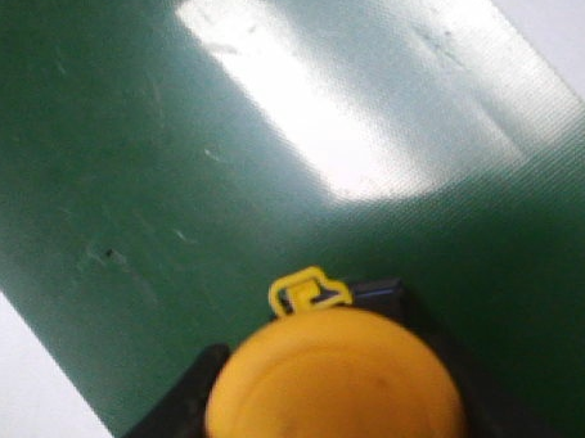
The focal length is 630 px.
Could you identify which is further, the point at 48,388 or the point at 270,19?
the point at 48,388

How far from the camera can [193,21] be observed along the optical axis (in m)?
0.173

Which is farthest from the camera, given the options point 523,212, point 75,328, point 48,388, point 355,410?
point 48,388

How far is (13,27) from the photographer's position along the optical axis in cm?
18.5

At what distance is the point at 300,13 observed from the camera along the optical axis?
167mm

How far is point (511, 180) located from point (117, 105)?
0.349 ft

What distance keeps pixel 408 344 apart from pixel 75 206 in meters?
0.117

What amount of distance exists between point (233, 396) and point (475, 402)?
3.3cm

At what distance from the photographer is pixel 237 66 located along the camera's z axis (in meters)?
0.170

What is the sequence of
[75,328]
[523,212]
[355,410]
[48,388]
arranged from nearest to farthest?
[355,410] → [523,212] → [75,328] → [48,388]

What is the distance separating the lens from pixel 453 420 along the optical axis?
83 mm

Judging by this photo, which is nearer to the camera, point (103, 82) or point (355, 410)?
point (355, 410)

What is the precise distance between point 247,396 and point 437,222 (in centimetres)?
8.8

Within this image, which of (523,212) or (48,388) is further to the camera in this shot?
(48,388)

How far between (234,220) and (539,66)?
86 mm

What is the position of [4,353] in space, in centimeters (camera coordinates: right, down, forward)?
(-11.2, 5.3, 25.6)

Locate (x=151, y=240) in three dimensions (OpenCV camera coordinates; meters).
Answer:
(-0.038, 0.006, 0.172)

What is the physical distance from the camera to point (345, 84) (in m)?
0.164

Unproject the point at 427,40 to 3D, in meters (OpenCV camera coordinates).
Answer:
(0.034, -0.046, 0.160)

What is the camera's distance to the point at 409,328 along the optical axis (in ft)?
0.493

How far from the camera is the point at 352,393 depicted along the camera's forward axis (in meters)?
0.082

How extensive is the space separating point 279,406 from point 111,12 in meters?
0.136

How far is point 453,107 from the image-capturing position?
15.8 cm
